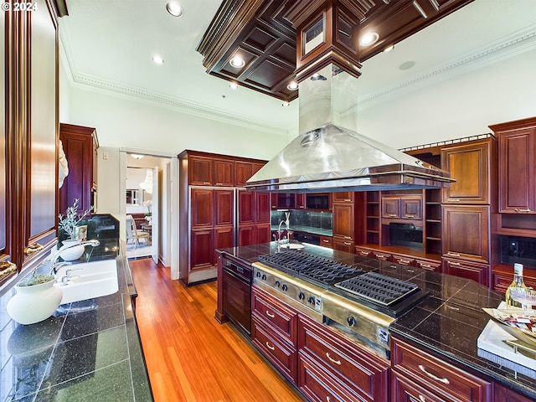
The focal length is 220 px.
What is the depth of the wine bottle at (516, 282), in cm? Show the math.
Edges: (522, 264), (509, 306)
Physical size: about 22.1 cm
Apparent size = sqrt((522 - 509)^2 + (306 - 264)^2) = 44 px
Distance from the camera = focal length * physical size / apparent size = 220 * 22.1 / 44 = 110.5 cm
